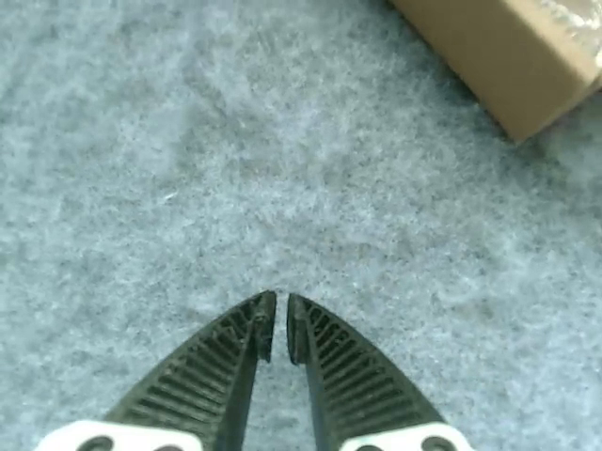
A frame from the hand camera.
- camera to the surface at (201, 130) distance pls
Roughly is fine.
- 14 cm
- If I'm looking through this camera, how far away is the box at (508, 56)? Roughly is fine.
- 11 cm
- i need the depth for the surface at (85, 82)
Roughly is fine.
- 15 cm
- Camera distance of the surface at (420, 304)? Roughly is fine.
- 13 cm
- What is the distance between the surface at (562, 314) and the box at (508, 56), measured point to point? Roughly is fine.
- 8 cm
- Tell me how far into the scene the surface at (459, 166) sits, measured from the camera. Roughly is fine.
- 14 cm
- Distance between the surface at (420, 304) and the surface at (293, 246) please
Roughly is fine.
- 4 cm
